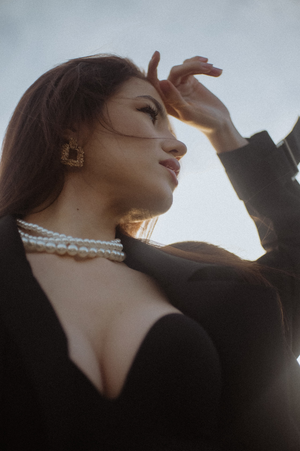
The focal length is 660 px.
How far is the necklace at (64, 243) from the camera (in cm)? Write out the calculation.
Edges: (20, 234), (125, 255)
Physical span ≈ 13.2 cm
Span in the image = √((125 - 20)² + (255 - 234)²) = 107 px
Depth = focal length · physical span / span in the image = 660 · 13.2 / 107 = 81.4 cm
